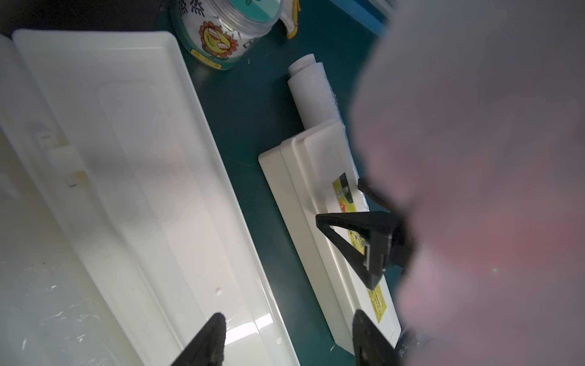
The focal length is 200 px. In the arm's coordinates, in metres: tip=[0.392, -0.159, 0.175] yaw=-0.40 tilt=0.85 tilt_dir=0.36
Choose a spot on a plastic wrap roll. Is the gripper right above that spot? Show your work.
Plastic wrap roll: pixel (311, 92)
Spot straight below the gripper: (205, 264)
Error right in the picture ≈ 0.127 m
Error up in the picture ≈ 0.193 m
Picture right, in the arm's axes = (cos(yaw), sin(yaw)) = (cos(-0.40), sin(-0.40)) = (0.921, -0.389)
Picture up, in the arm's axes = (-sin(yaw), cos(yaw)) = (0.389, 0.921)
Move = error right · picture right + error up · picture up = 0.127 · (0.921, -0.389) + 0.193 · (0.389, 0.921) = (0.192, 0.128) m
New position = tip + move = (0.392, -0.159) + (0.192, 0.128) = (0.584, -0.031) m
Length of the move = √(0.192² + 0.128²) = 0.231 m
Lined up (within 0.02 m)? 0.231 ≥ 0.02, so no
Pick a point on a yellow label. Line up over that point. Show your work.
Yellow label: pixel (196, 54)
Spot straight below the gripper: (205, 264)
Error right in the picture ≈ -0.009 m
Error up in the picture ≈ 0.198 m
Picture right, in the arm's axes = (cos(yaw), sin(yaw)) = (cos(-0.40), sin(-0.40)) = (0.921, -0.389)
Picture up, in the arm's axes = (-sin(yaw), cos(yaw)) = (0.389, 0.921)
Move = error right · picture right + error up · picture up = -0.009 · (0.921, -0.389) + 0.198 · (0.389, 0.921) = (0.069, 0.186) m
New position = tip + move = (0.392, -0.159) + (0.069, 0.186) = (0.461, 0.027) m
Length of the move = √(0.069² + 0.186²) = 0.198 m
Lined up to begin with (within 0.02 m)? 0.198 ≥ 0.02, so no
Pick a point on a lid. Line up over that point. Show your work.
Lid: pixel (106, 128)
Spot straight below the gripper: (205, 264)
Error right in the picture ≈ -0.073 m
Error up in the picture ≈ 0.100 m
Picture right, in the arm's axes = (cos(yaw), sin(yaw)) = (cos(-0.40), sin(-0.40)) = (0.921, -0.389)
Picture up, in the arm's axes = (-sin(yaw), cos(yaw)) = (0.389, 0.921)
Move = error right · picture right + error up · picture up = -0.073 · (0.921, -0.389) + 0.100 · (0.389, 0.921) = (-0.028, 0.120) m
New position = tip + move = (0.392, -0.159) + (-0.028, 0.120) = (0.364, -0.039) m
Length of the move = √((-0.028)² + 0.120²) = 0.123 m
Lined up to begin with (within 0.02 m)? 0.123 ≥ 0.02, so no
